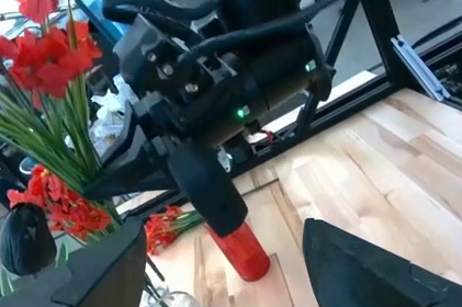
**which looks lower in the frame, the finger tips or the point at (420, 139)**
the finger tips

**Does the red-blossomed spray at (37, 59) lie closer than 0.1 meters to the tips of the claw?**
no

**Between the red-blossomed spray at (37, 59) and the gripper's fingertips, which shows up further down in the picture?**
the gripper's fingertips

